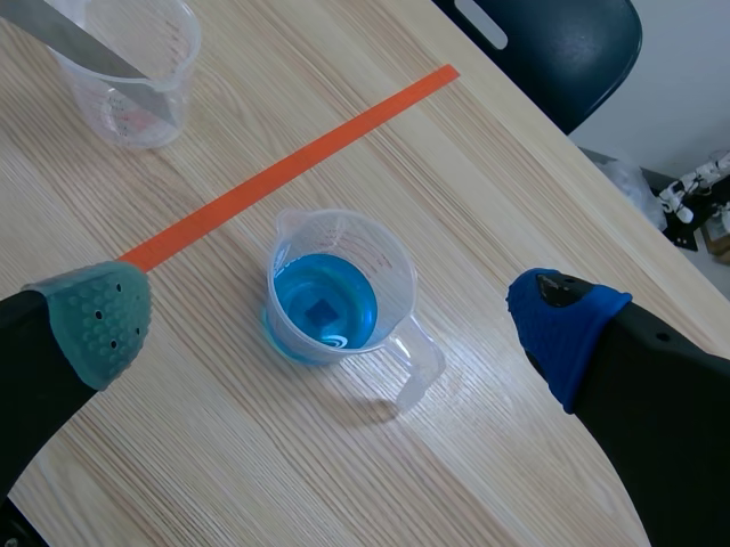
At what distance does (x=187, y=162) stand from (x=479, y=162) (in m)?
0.29

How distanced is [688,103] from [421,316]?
4.723ft

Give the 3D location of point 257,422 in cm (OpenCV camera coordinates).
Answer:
(-7.9, 10.4, 30.6)

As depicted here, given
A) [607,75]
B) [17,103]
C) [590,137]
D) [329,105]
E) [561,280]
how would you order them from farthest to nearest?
[590,137] → [607,75] → [329,105] → [17,103] → [561,280]

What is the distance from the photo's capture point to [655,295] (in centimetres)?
49.6

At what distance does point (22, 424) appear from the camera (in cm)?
7.6

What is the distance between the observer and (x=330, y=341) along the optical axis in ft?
1.11

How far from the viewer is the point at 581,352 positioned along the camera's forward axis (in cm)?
9.1

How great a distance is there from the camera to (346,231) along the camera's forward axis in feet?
0.98

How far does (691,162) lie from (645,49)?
58.6 centimetres

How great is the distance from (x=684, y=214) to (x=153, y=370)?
1814 millimetres

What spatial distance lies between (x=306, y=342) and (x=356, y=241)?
0.09 meters

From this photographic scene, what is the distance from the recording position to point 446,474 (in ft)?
1.11

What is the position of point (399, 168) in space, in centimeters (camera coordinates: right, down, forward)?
(2.7, -10.0, 43.5)

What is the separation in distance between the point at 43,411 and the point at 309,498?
25.6 centimetres

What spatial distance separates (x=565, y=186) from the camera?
51.0 cm

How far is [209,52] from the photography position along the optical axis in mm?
407

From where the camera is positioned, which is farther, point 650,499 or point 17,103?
point 17,103

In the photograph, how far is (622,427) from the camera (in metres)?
0.08

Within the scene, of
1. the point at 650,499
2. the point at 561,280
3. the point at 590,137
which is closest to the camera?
the point at 650,499

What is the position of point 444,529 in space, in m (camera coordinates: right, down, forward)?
(0.053, 0.189, 0.323)

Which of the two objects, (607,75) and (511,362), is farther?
(607,75)
